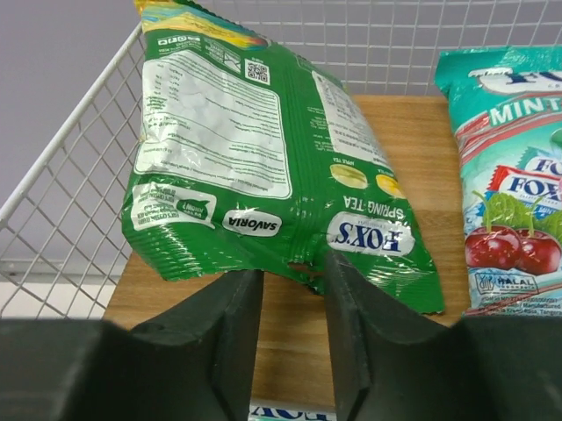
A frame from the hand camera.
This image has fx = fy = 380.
farthest of the top shelf at x=404, y=132 and the green sweet packet at x=256, y=148 ... The top shelf
line length the top shelf at x=404, y=132 to the green sweet packet at x=256, y=148 ... 12 cm
measured distance the point at x=169, y=187 to the point at x=90, y=18 ... 28 cm
the point at x=80, y=299 range from camera ... 66 cm
the point at x=169, y=187 observed depth ... 12 cm
the point at x=241, y=35 depth value ... 17 cm
direct distance the point at x=358, y=196–the point at x=142, y=157 ... 8 cm
point-to-point distance the point at x=80, y=299–the point at x=241, y=35 ... 64 cm
